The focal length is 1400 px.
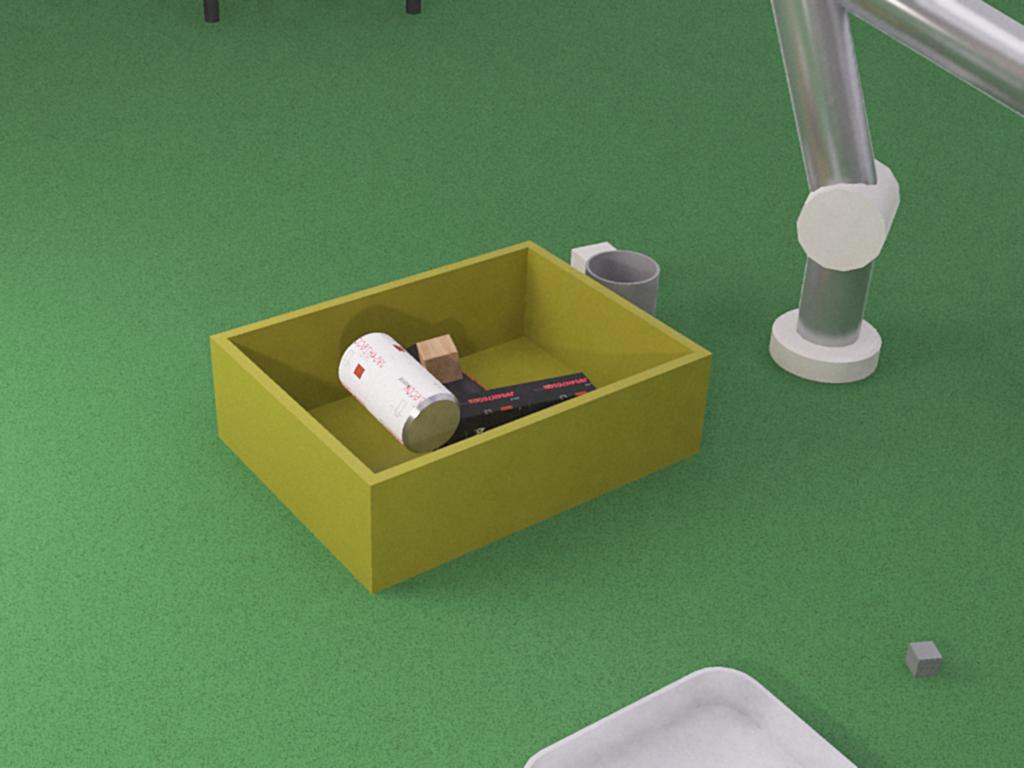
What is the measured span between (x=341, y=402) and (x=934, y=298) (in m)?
0.776

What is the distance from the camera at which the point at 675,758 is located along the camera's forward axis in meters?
1.092

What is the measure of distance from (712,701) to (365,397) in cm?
43.1

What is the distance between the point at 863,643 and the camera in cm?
121.7

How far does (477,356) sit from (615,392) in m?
0.306

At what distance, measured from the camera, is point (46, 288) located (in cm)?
170.1

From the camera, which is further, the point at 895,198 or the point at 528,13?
the point at 528,13

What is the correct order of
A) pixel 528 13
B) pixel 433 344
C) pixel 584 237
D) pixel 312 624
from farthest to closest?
pixel 528 13 > pixel 584 237 > pixel 433 344 > pixel 312 624

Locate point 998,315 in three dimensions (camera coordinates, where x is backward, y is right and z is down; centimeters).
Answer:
(-173.6, 60.5, -8.5)

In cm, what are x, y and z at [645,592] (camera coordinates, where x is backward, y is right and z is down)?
(-126.4, 12.1, 18.9)

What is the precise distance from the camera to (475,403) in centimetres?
136.2

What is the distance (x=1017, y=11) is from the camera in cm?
284.1

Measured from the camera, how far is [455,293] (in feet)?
5.061

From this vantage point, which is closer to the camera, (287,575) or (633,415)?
(287,575)

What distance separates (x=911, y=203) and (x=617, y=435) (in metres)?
0.866

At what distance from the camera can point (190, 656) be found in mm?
1172

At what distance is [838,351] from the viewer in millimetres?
1576
